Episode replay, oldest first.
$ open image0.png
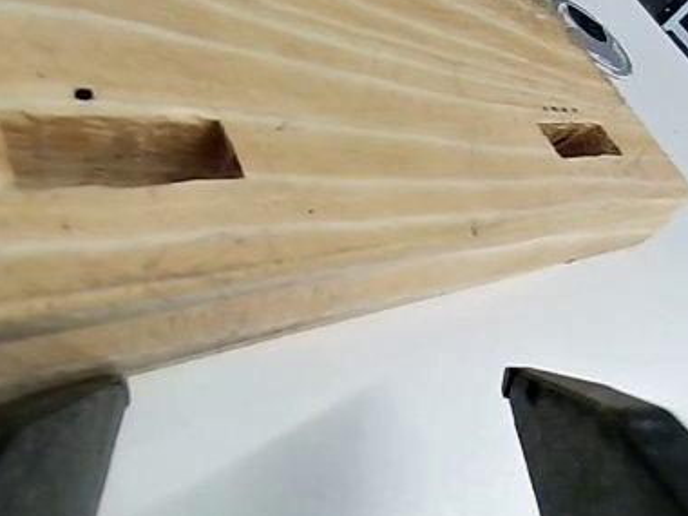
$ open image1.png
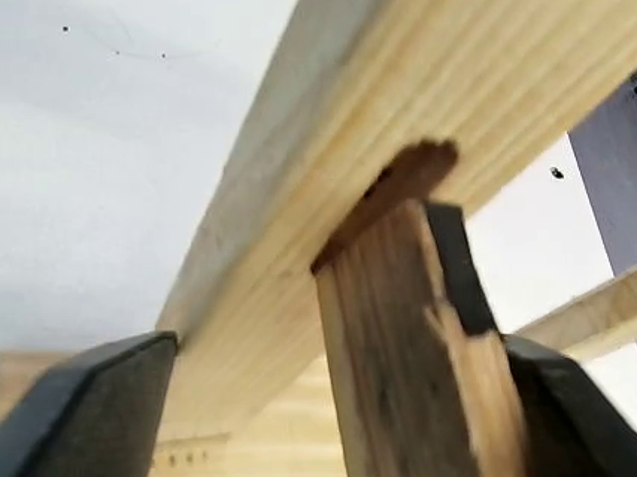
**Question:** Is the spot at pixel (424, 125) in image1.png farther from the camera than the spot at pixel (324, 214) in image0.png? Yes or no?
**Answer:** No

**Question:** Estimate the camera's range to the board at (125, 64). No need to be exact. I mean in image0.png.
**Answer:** 98 mm

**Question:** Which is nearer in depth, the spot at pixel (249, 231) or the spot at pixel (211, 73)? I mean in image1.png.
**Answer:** The spot at pixel (249, 231)

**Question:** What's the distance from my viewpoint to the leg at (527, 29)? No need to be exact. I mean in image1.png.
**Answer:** 57 mm

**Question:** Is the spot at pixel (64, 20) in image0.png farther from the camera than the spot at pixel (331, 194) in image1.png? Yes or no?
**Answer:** Yes

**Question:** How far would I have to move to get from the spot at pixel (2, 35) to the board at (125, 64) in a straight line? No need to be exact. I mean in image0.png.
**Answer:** 18 mm

